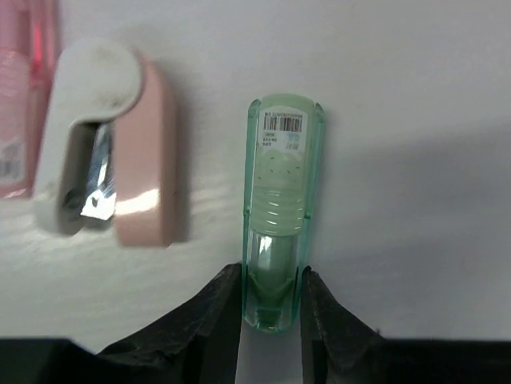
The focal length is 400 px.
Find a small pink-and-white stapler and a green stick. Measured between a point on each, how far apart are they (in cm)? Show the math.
Small pink-and-white stapler: pixel (114, 149), depth ≈ 12.4 cm
Green stick: pixel (279, 205), depth ≈ 13.9 cm
Difference in the image plane ≈ 5.4 cm
Depth difference = 13.9 − 12.4 = 1.5 cm
Distance = √(difference in the image plane² + depth difference²) = √(5.4² + 1.5²) = 5.6 cm
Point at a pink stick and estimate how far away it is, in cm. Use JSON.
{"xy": [8, 88], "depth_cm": 13.2}
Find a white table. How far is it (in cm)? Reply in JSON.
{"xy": [469, 139], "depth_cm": 15.1}
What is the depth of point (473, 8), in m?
0.148
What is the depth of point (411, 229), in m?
0.153
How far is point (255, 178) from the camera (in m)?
0.139
